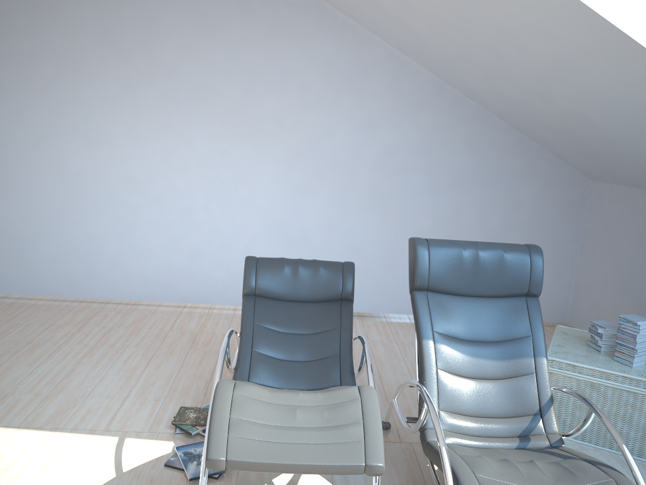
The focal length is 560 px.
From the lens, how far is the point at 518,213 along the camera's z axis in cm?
548

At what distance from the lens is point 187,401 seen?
12.1ft

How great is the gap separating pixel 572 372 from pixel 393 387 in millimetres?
1235

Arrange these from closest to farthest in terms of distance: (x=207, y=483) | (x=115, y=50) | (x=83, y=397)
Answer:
(x=207, y=483) → (x=83, y=397) → (x=115, y=50)

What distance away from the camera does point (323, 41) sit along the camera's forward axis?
508cm

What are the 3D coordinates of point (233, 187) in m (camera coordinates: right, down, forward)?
(-0.85, -0.52, 5.32)

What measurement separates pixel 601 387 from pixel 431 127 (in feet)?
9.18

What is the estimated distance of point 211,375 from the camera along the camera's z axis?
4.08m

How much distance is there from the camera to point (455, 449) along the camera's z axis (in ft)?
8.14

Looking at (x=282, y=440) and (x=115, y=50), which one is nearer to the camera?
(x=282, y=440)

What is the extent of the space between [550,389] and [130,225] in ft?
13.1

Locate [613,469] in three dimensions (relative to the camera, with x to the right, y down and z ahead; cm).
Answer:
(118, 92, 228)

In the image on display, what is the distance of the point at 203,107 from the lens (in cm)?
516

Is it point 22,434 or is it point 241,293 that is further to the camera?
point 241,293

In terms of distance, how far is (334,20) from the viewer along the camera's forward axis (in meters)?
5.05

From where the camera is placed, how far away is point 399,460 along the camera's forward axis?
3178 millimetres

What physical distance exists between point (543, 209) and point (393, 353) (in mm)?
2149

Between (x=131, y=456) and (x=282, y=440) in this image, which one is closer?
(x=282, y=440)

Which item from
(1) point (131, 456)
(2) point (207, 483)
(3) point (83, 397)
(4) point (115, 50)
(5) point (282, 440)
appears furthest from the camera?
(4) point (115, 50)

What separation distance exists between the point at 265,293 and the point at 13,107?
3258 mm

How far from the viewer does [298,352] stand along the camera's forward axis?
3332 mm

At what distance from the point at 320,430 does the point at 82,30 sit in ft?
14.5

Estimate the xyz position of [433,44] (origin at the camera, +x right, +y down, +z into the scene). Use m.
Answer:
(0.84, -1.51, 4.26)
